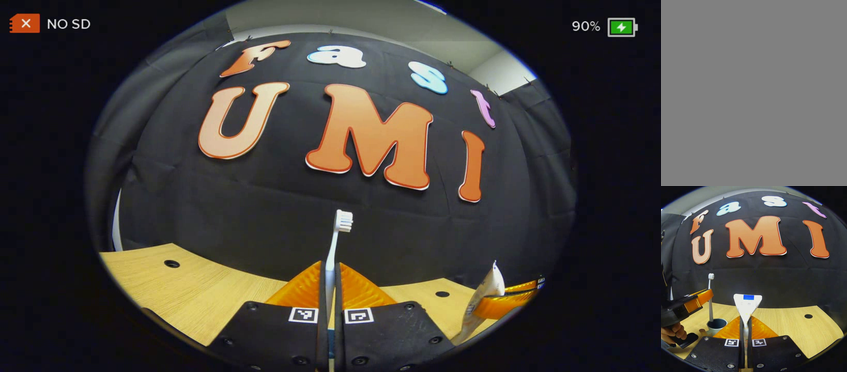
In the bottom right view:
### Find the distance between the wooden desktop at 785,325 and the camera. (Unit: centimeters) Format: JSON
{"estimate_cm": 31.9}

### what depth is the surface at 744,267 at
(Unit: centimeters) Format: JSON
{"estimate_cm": 47.8}

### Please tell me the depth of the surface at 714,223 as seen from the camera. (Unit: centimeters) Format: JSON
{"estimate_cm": 45.0}

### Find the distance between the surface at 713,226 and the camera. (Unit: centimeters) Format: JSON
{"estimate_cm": 45.4}

